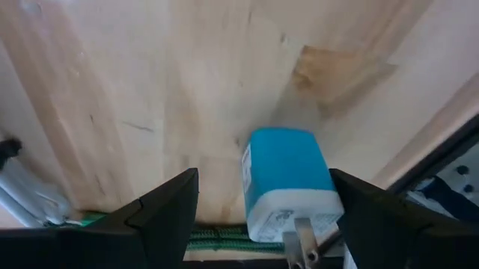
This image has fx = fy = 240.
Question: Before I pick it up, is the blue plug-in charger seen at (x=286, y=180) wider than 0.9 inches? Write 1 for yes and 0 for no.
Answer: 1

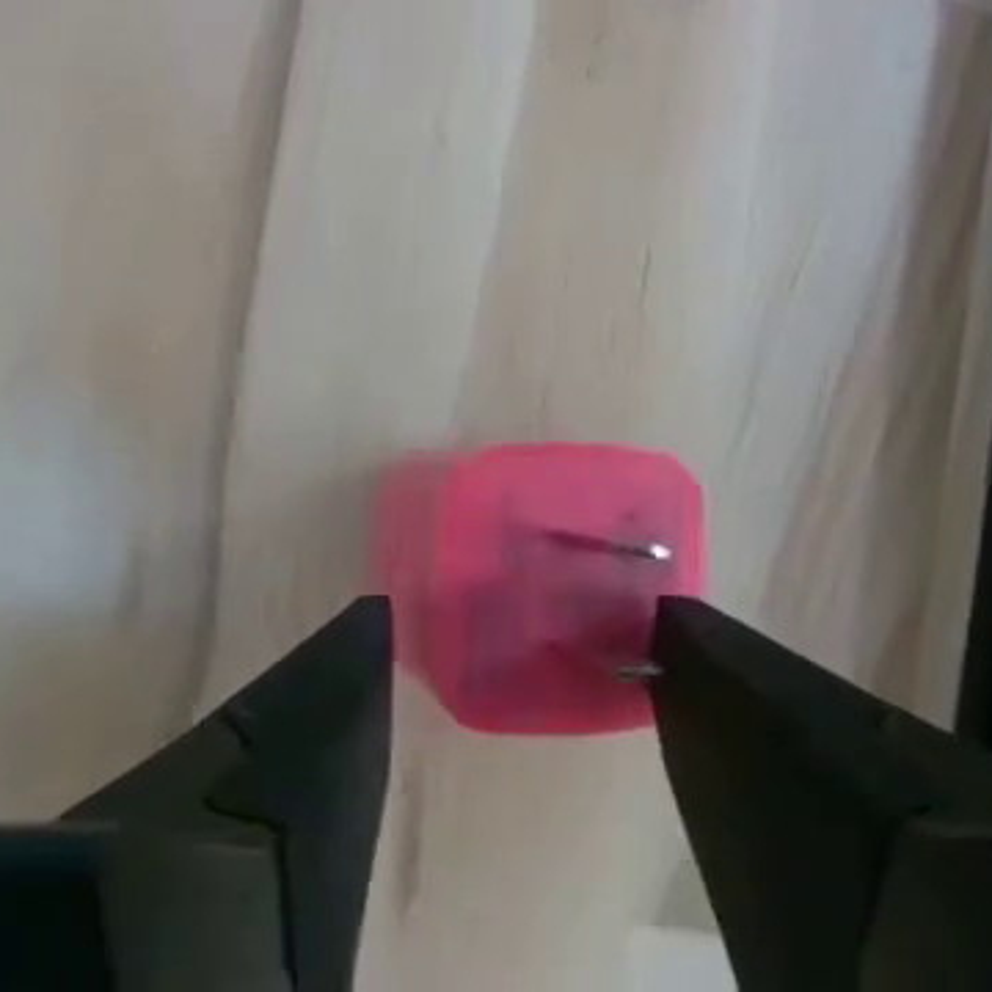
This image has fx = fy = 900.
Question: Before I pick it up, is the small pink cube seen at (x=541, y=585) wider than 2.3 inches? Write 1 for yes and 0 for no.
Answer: 0

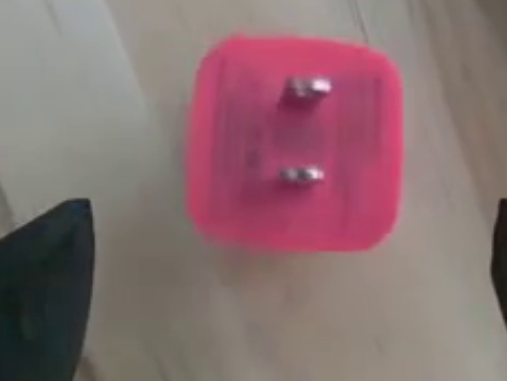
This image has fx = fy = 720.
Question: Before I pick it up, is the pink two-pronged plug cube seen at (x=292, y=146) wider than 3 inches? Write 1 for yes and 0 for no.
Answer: 0

